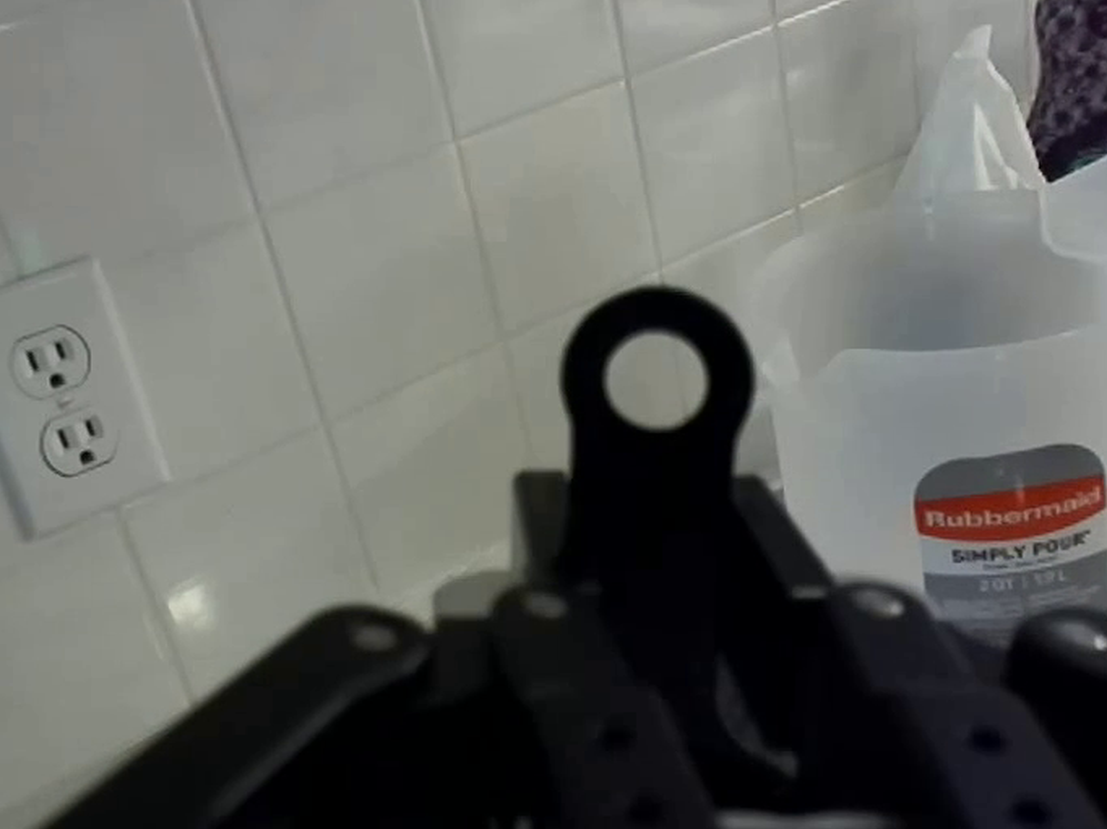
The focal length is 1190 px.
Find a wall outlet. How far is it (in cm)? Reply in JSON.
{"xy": [34, 338], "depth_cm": 51.7}
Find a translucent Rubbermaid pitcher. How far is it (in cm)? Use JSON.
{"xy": [908, 378], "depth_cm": 31.9}
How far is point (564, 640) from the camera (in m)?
0.12
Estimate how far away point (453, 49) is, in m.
0.59
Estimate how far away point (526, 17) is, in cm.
60.3
